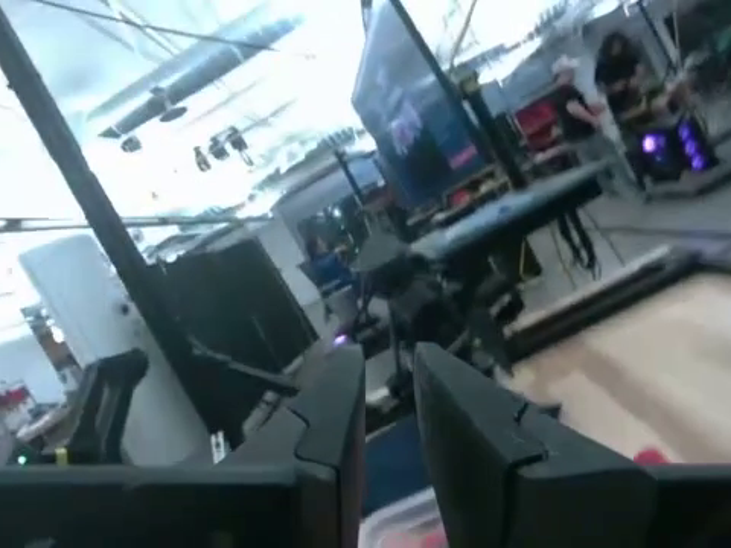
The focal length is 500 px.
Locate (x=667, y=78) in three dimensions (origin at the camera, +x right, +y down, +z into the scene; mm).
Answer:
(2341, -1519, 3921)

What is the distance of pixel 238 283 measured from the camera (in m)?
3.66

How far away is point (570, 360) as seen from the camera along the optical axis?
25.39 inches

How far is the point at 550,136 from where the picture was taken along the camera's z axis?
4.13m

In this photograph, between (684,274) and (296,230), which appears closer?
(684,274)

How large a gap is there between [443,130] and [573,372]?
64.4 centimetres

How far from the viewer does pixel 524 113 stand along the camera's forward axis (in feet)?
13.62

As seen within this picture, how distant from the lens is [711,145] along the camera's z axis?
378.8 centimetres

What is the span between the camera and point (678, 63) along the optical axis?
3.79m

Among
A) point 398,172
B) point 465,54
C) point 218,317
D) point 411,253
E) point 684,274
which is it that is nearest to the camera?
point 411,253

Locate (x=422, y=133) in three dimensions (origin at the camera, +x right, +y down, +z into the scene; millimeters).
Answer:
(131, -329, 1161)

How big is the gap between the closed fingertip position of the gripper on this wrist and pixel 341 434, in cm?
4.4

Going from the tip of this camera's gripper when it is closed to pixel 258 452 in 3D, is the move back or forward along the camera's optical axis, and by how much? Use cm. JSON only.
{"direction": "back", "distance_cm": 4.9}

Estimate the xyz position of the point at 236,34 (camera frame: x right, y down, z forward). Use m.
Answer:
(-1.078, -2.004, 4.061)

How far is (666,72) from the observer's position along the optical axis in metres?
3.94

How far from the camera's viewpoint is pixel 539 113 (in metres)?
4.13

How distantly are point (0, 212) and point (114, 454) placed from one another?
4.18 m

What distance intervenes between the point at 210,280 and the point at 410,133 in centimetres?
264.1

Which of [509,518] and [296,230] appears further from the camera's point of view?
[296,230]

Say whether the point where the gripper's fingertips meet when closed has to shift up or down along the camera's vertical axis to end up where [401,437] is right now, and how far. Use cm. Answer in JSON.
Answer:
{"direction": "down", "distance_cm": 18.7}

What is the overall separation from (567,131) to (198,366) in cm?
407.5

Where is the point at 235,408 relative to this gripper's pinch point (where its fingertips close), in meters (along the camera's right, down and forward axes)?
(-0.210, 0.193, 0.654)

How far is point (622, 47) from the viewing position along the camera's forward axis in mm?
3981

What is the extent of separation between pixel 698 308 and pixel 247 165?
14.437 feet

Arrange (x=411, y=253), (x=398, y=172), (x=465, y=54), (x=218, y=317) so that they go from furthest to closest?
(x=465, y=54)
(x=218, y=317)
(x=398, y=172)
(x=411, y=253)

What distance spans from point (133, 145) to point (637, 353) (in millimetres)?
4669
